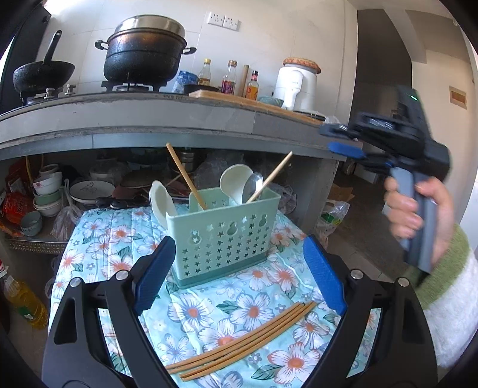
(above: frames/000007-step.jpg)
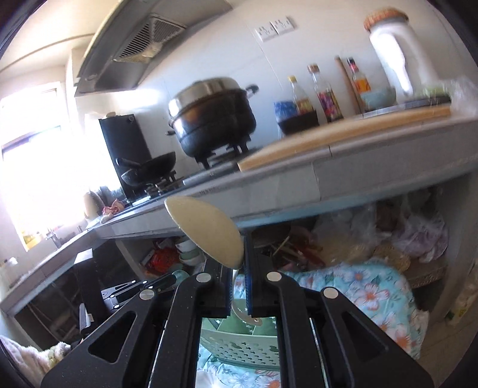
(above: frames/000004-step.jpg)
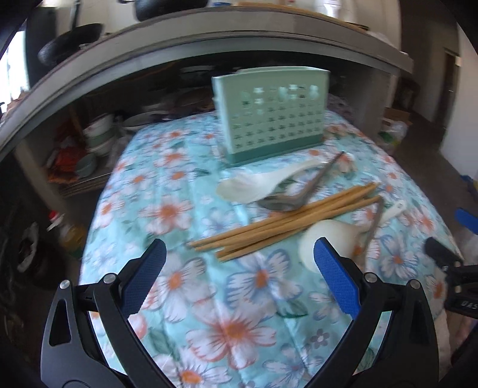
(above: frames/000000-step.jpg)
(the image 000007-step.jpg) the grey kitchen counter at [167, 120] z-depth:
32.8cm.
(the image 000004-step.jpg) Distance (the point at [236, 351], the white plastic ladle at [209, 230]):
25.0cm.
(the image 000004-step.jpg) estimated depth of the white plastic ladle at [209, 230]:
9.1cm.
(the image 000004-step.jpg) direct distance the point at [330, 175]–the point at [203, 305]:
24.1cm.
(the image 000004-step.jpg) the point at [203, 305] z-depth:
6.7cm.
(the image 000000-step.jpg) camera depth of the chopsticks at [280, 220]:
20.0cm.
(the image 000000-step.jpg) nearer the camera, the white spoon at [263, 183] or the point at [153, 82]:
The white spoon at [263, 183].
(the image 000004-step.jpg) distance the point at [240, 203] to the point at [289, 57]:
72.4cm.
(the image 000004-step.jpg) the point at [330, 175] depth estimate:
23.9cm.
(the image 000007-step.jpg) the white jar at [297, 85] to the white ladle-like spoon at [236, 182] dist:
73.3cm.
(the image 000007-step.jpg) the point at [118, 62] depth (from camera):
34.1cm.
